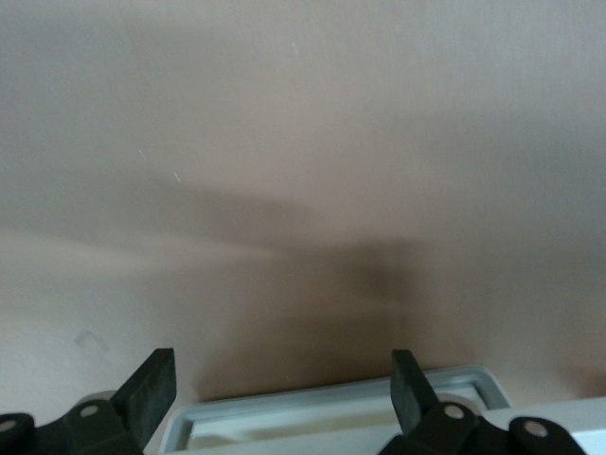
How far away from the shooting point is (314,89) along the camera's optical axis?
21.8 centimetres

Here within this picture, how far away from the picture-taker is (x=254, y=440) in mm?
314

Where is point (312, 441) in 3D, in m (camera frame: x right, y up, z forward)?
(0.004, -0.119, 0.207)

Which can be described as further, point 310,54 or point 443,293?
point 443,293

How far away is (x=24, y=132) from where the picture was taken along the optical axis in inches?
8.96

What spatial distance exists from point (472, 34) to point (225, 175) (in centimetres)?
16.8

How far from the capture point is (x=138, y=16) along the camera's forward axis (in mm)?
199

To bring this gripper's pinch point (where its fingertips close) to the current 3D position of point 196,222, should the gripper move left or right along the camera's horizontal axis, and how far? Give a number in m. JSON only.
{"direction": "left", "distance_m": 0.066}

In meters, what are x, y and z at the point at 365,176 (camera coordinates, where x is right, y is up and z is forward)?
(0.040, 0.036, 0.243)

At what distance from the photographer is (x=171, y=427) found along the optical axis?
12.51 inches

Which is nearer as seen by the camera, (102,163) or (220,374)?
(102,163)

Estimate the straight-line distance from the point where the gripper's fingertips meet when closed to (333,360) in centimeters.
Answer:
16.6

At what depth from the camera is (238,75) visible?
0.214 metres

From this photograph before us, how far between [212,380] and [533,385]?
0.964 feet

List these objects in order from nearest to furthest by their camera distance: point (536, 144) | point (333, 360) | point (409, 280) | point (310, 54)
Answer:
point (310, 54), point (536, 144), point (409, 280), point (333, 360)

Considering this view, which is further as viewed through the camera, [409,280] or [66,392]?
[66,392]

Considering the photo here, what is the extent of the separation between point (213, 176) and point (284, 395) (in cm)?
20.9

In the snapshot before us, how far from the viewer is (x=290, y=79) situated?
8.46 inches

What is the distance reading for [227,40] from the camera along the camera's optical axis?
0.674 feet

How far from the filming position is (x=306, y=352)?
0.314 meters

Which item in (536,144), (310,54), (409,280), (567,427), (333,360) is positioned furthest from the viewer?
(333,360)

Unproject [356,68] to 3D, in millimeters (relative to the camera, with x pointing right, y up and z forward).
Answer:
(29, 95, 213)

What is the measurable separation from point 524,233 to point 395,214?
0.096 meters

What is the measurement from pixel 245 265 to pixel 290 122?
0.361 feet

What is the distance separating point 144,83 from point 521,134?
0.234m

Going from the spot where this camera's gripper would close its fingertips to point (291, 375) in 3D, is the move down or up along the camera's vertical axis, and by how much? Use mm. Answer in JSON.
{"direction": "down", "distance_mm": 67}

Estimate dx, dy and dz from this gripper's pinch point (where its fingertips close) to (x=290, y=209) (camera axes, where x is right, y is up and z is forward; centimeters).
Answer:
(-0.1, 7.8, 8.9)
